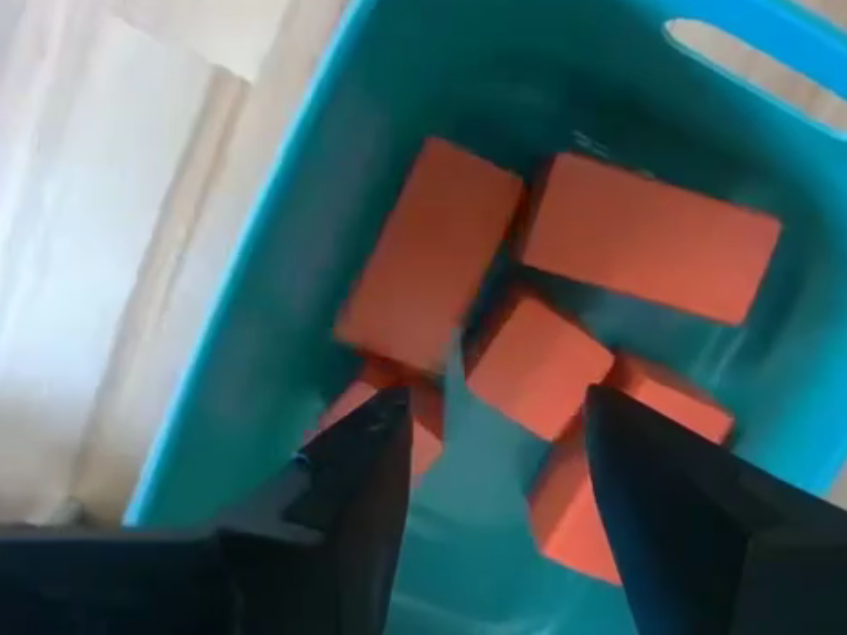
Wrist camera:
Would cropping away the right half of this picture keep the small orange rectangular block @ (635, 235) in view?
no
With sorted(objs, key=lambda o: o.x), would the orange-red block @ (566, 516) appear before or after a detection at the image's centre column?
after
